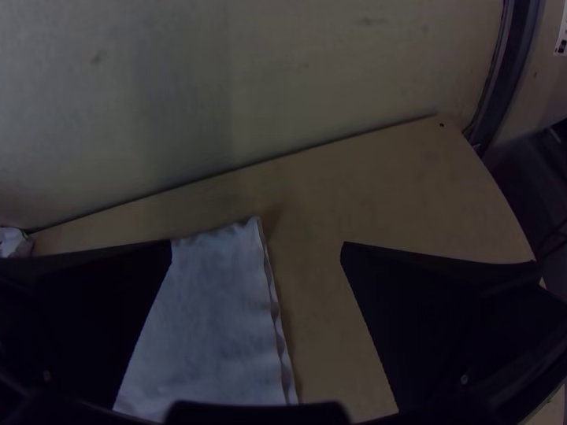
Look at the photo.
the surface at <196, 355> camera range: 0.21 meters
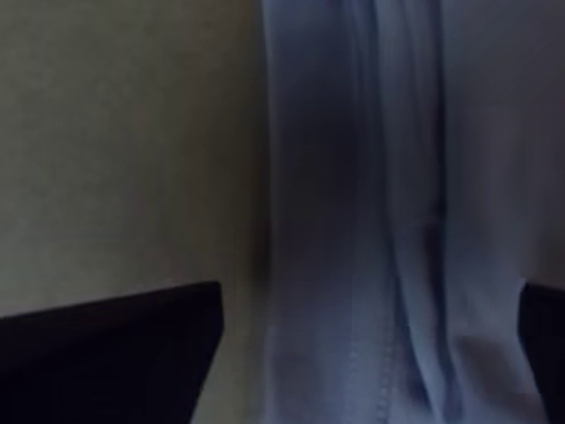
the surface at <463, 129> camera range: 0.13 meters
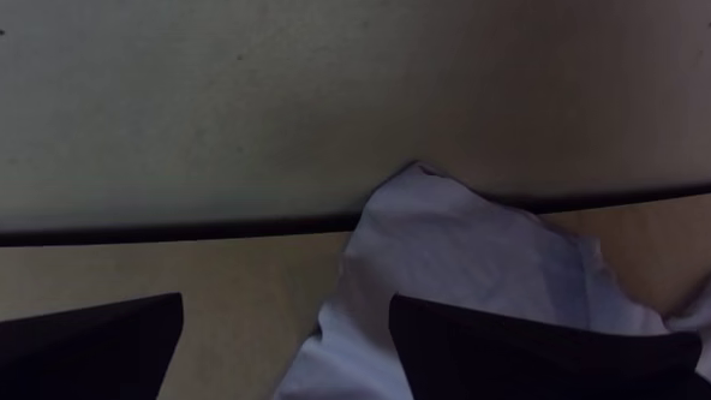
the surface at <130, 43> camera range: 0.13 meters
